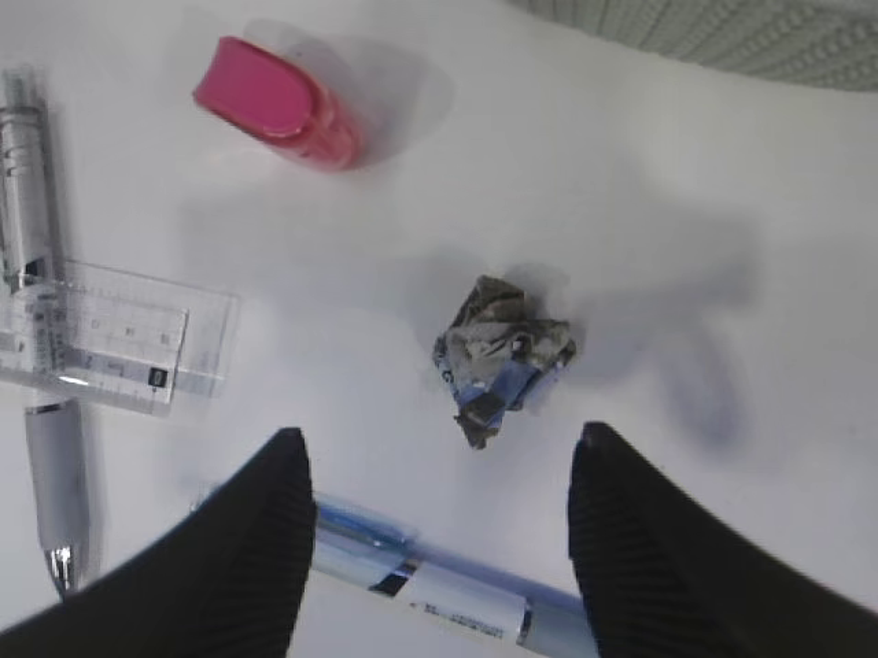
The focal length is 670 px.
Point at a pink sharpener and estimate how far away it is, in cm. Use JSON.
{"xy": [251, 88], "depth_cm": 15.5}
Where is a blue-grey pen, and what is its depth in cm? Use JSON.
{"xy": [52, 428], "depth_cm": 18.9}
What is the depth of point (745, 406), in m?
0.177
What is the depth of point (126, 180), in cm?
19.4
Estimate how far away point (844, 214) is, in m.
0.173
